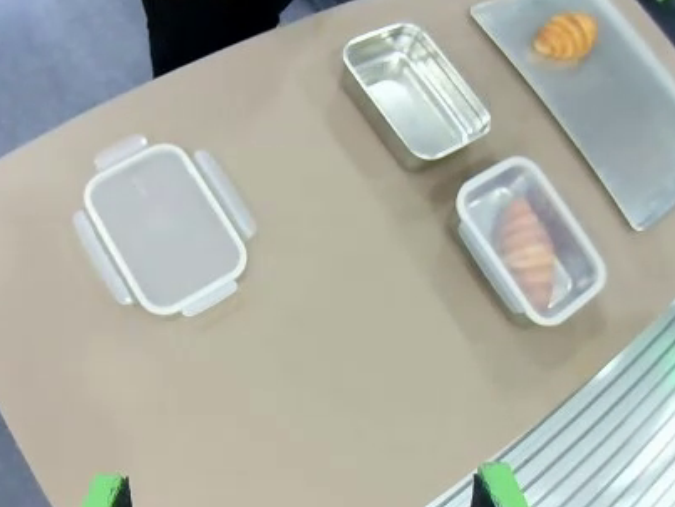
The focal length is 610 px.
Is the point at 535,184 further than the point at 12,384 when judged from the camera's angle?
Yes

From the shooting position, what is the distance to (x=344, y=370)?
2.124 ft

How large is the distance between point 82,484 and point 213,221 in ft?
1.044

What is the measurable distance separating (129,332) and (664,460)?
83.3 cm

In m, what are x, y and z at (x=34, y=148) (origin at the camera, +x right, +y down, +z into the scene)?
(-0.358, -0.133, 0.658)

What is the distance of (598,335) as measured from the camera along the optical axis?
2.400 feet

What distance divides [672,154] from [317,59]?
577 mm

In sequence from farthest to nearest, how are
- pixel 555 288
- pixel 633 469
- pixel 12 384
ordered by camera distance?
pixel 633 469 → pixel 555 288 → pixel 12 384

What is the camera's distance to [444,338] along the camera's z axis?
68.3 centimetres

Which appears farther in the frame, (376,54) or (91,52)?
(91,52)

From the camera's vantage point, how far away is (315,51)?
2.555 feet

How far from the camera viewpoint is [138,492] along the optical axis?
22.12 inches

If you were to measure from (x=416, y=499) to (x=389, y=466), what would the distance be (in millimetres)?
48

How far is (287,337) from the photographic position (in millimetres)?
646

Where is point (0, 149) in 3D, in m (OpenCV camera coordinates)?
(-0.952, -0.318, 1.538)

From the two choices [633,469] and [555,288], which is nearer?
[555,288]

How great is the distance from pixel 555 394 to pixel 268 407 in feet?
1.134

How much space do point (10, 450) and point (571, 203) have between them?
1350 mm

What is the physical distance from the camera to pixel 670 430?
2.863ft

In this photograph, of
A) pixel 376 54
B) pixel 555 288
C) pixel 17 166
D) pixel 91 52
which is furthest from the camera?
pixel 91 52

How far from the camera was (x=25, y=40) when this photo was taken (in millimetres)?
1671

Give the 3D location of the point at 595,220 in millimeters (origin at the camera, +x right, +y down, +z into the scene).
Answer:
(356, -52, 789)

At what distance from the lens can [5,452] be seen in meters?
1.287
